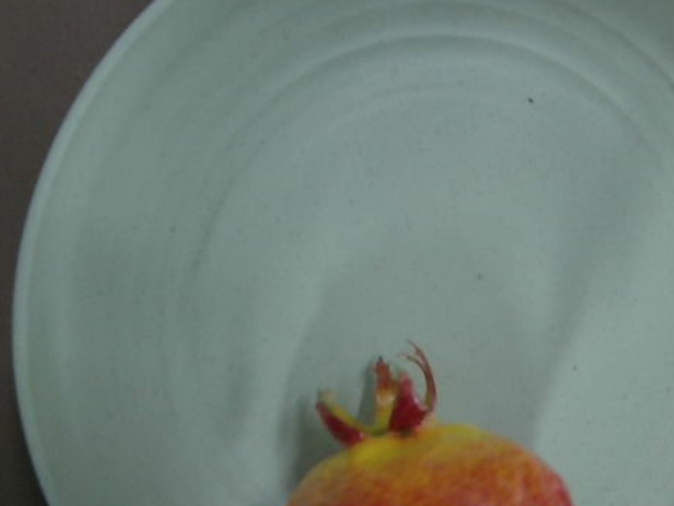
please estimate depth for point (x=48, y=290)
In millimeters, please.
163 millimeters
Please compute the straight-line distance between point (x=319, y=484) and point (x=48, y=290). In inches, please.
3 inches
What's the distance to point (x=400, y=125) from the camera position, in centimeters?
19 centimeters
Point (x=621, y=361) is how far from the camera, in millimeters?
207 millimeters
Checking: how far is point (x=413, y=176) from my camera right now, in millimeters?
192 millimeters
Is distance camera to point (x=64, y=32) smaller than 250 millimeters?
yes
